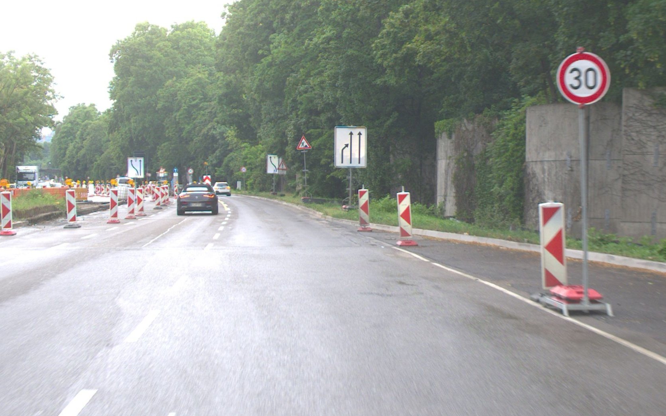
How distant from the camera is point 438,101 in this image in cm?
7268

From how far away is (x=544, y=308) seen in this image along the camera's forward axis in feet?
55.5

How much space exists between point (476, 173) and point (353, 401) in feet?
138

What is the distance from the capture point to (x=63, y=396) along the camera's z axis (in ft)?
31.5

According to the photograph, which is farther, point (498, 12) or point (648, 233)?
point (498, 12)

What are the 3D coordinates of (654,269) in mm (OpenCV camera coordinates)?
(5469, 1038, 23337)

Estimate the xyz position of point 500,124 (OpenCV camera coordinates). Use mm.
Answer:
(6142, -3057, 50382)

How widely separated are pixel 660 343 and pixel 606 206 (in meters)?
22.7

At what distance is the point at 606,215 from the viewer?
35585mm

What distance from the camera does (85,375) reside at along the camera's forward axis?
35.5ft

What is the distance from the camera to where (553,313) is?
1628 cm

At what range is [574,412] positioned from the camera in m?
9.23

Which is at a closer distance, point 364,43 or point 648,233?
point 648,233

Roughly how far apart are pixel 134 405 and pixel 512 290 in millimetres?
10854

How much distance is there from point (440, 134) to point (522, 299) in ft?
162

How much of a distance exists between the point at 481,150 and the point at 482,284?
31.2m

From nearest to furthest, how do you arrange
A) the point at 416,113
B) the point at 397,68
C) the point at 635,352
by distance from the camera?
1. the point at 635,352
2. the point at 397,68
3. the point at 416,113

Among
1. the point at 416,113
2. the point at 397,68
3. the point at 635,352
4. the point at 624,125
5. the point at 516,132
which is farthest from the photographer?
the point at 416,113

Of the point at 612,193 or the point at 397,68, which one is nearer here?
the point at 612,193

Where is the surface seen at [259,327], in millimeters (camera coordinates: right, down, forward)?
(-773, 1239, 14356)

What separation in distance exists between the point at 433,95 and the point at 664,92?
119 ft

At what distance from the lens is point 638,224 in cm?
3081

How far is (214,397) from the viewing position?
978 cm
